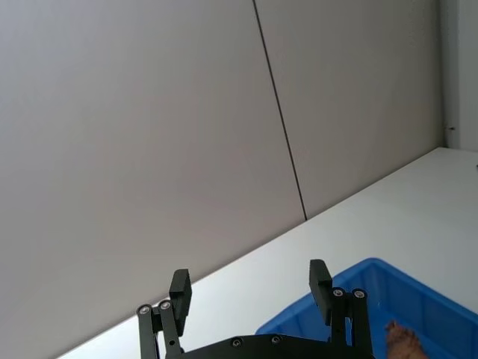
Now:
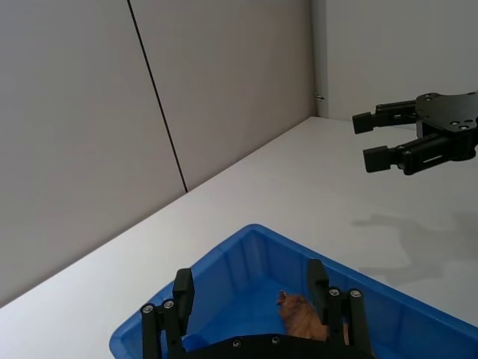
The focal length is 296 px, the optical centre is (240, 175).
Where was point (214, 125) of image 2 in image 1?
[335, 159]
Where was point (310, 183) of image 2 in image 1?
[436, 221]
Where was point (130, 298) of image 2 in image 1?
[260, 308]
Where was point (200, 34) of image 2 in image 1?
[325, 80]
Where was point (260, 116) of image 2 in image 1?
[381, 149]
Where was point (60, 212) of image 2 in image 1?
[209, 229]
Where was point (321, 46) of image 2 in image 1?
[453, 74]
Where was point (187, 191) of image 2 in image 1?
[306, 218]
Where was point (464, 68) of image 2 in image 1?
out of view
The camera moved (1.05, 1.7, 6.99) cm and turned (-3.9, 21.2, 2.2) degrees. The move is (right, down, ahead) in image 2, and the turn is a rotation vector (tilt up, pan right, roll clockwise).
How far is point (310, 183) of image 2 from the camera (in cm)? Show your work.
Same point in image 1: (436, 221)
Lens distortion: small
Without the rotation = (436, 221) rotated by (3.9, -21.2, -2.2) degrees = (305, 191)
Parallax in y = 191 − 183 = 8 px, too small to triangulate
Depth by eye ≈ 51.1 cm
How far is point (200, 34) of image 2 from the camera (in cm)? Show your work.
Same point in image 1: (325, 80)
Lens distortion: small
Without the rotation = (325, 80) rotated by (3.9, -21.2, -2.2) degrees = (210, 60)
Parallax in y = 60 − 34 = 26 px
Pixels from centre = 60 − 175 = -115 px
Depth = (focal length × move down − pixels from centre × move ahead) / parallax = (296 × 1.7 − (-115) × 6.99) / 26 = (503.2 − (-803.85)) / 26 = 1307.05 / 26 = 50.3 cm
